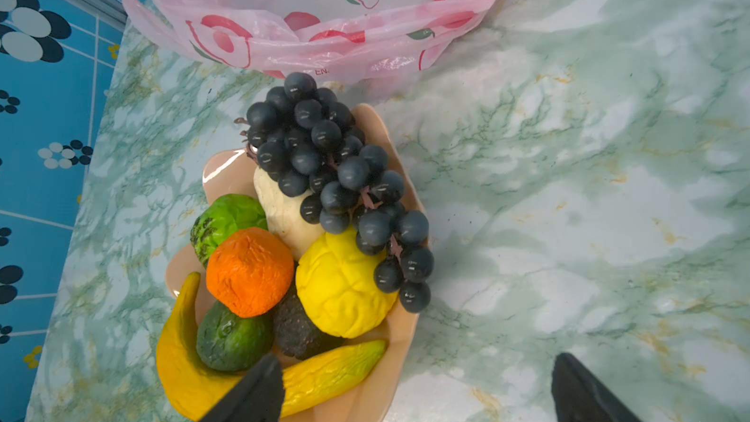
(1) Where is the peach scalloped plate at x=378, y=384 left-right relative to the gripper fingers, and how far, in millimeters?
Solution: left by 19 mm
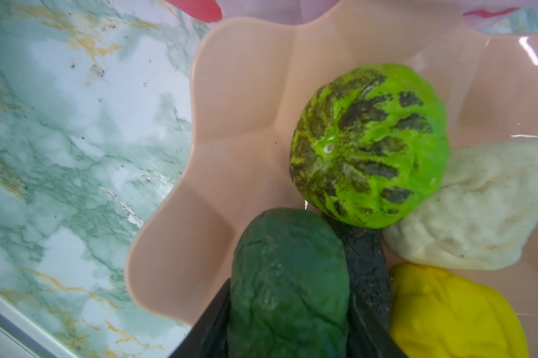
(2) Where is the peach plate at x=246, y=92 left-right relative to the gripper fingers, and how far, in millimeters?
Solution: left by 17 mm
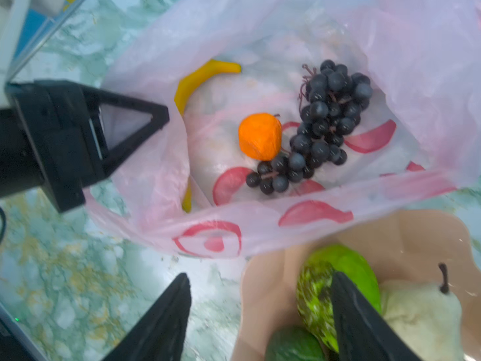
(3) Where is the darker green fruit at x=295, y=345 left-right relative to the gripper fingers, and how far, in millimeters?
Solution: right by 32 mm
